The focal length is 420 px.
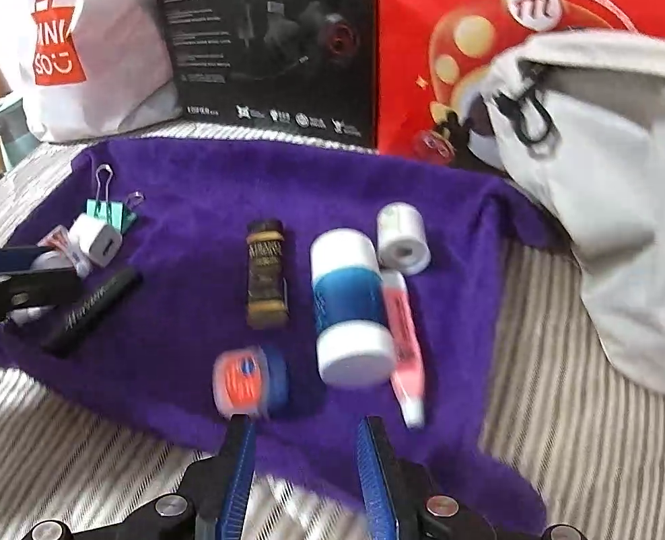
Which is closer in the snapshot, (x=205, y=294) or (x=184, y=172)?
(x=205, y=294)

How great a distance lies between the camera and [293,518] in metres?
0.156

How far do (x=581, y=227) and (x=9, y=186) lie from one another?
21.64 inches

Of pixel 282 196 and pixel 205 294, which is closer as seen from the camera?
pixel 205 294

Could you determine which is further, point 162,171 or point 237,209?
point 162,171

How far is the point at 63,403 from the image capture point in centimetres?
19.5

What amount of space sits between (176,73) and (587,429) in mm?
447

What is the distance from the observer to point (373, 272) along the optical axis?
0.206 metres

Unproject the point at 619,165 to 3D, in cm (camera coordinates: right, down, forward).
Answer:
(13.8, -5.5, 16.1)

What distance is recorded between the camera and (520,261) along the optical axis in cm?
25.8

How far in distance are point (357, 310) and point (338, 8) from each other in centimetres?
23.1

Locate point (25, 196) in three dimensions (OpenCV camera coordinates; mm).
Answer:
(-328, -91, 354)

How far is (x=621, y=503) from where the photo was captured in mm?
147

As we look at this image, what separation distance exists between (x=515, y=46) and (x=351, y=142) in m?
0.171

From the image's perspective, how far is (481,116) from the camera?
0.261m

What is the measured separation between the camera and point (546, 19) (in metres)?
0.195

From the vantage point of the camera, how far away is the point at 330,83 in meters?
0.319

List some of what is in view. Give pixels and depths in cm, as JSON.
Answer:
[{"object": "little orange jar", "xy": [248, 379], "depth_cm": 17.9}]
